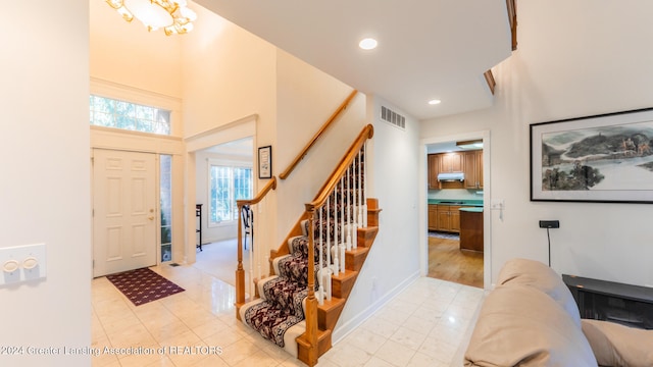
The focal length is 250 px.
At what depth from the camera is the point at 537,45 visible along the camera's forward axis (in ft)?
9.92

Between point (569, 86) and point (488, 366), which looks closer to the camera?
point (488, 366)

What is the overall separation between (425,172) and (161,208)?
4.73m

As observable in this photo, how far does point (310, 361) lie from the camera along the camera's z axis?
6.35 feet

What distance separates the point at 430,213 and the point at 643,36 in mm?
5641

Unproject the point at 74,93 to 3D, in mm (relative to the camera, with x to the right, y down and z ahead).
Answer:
(-997, -358, 985)

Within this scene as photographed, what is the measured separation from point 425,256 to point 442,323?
1459 mm

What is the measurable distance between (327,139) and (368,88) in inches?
42.7

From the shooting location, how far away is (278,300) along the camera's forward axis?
2459 millimetres

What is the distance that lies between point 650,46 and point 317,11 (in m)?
3.42

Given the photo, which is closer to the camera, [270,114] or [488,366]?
[488,366]

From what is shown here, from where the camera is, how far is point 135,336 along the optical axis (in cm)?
237

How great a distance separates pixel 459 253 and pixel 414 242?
7.29 ft

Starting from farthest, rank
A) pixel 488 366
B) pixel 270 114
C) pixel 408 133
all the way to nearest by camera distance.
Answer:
pixel 408 133
pixel 270 114
pixel 488 366

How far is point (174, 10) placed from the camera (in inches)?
118

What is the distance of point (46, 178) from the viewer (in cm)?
93

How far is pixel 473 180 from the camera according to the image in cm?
691

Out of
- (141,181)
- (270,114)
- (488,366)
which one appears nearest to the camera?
(488,366)

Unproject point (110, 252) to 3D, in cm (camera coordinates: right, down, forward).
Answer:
(-353, 113, 407)

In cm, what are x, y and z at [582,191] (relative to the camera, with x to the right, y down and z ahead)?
(288, 9, 280)

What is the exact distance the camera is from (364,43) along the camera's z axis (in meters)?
1.88

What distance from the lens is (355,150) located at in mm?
2666

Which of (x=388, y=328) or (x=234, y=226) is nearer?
(x=388, y=328)
